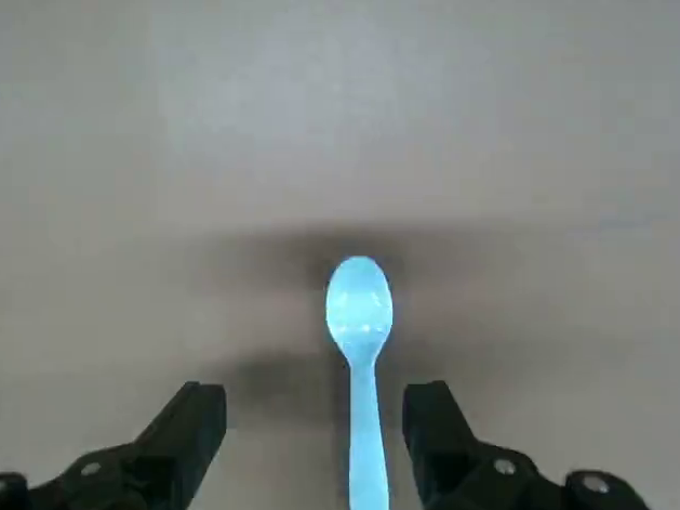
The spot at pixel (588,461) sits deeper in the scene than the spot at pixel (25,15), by 1.7 inches.
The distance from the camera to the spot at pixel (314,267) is 8.2 inches.
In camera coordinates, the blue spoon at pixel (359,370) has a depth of 8.3 inches.
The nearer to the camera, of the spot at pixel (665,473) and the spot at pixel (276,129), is the spot at pixel (276,129).
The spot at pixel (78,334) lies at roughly 8.5 inches from the camera.
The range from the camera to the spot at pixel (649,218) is 7.9 inches.
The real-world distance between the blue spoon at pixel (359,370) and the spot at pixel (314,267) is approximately 2.2 inches.
